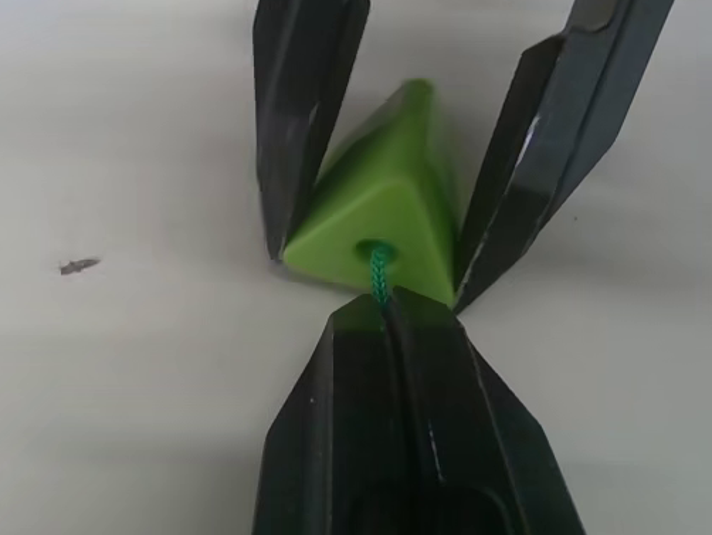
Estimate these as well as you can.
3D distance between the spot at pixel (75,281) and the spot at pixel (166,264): 0.017 meters
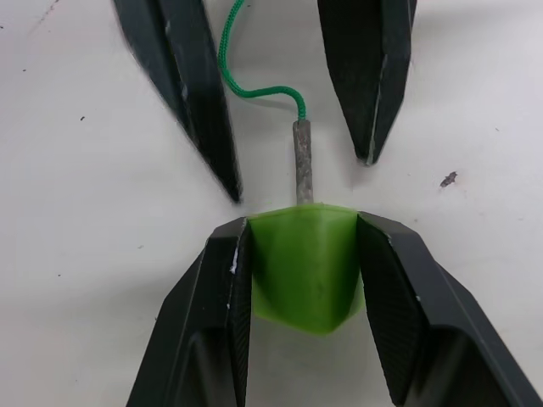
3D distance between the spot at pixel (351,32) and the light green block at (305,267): 0.058 meters
